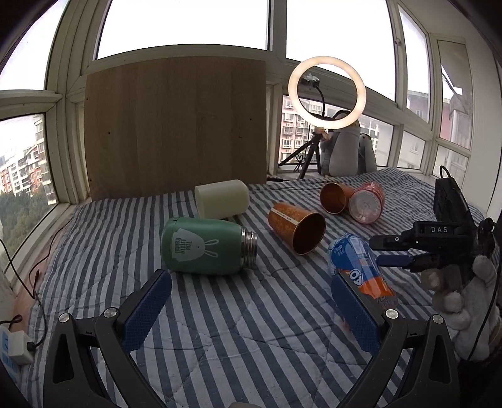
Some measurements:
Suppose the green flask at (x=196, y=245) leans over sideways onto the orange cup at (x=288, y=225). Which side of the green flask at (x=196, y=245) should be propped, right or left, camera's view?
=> right
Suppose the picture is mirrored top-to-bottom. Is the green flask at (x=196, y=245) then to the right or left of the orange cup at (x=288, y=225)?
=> left
